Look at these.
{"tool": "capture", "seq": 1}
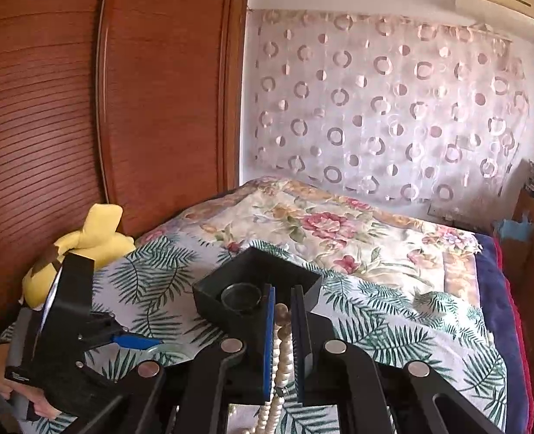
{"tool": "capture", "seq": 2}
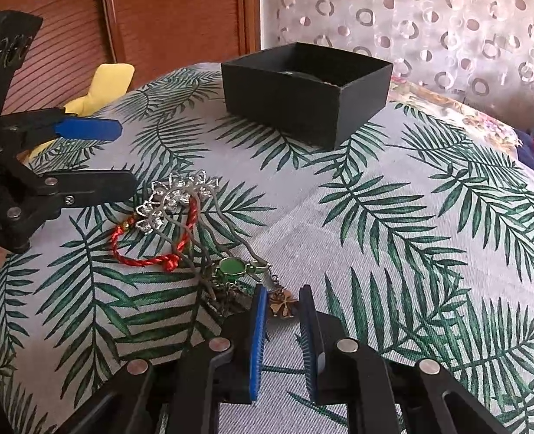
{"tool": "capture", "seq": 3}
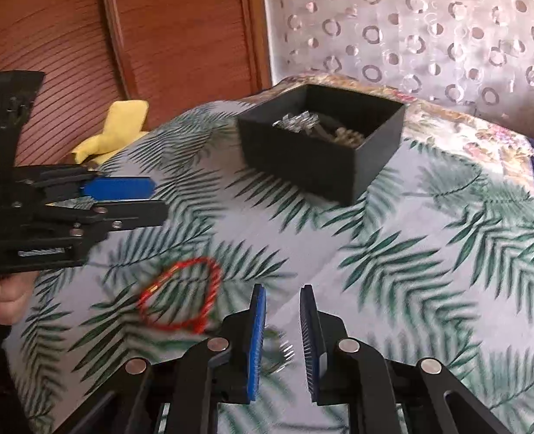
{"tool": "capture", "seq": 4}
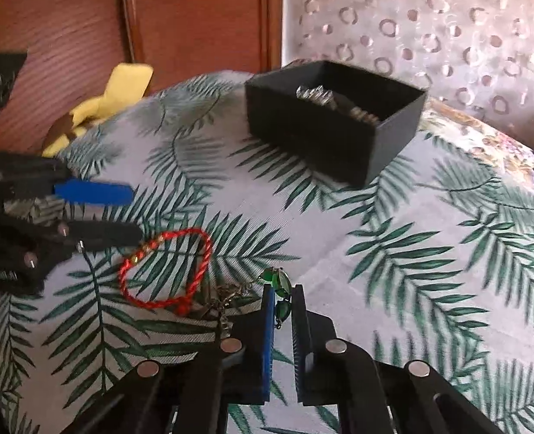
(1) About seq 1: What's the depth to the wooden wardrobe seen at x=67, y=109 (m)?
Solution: 0.67
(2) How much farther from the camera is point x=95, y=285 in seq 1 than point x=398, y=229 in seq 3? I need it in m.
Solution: 0.20
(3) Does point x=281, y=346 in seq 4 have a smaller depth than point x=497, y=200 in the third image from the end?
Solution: Yes
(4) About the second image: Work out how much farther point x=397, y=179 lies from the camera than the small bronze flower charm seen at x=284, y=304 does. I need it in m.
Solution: 0.06
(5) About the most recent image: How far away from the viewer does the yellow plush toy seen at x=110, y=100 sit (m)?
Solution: 0.51
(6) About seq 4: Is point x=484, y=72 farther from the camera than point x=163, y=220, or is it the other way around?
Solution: point x=484, y=72
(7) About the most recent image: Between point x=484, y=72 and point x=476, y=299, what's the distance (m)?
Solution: 2.00
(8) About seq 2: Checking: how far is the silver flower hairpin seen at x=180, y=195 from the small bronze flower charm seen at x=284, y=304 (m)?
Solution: 0.10
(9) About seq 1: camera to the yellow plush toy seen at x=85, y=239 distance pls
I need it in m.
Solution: 0.61
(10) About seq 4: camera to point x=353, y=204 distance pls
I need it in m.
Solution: 0.18
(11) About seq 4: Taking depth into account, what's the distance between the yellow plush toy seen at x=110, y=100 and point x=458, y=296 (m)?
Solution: 0.70
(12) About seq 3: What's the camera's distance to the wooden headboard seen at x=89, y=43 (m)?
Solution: 0.59
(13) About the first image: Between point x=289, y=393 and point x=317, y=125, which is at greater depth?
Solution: point x=317, y=125
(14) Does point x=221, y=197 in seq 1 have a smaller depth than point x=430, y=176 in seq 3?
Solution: No
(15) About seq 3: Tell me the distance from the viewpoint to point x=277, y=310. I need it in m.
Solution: 0.16
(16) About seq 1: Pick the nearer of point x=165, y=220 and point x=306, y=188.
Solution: point x=165, y=220
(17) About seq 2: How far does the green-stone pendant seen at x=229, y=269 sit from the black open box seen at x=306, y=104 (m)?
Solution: 0.14
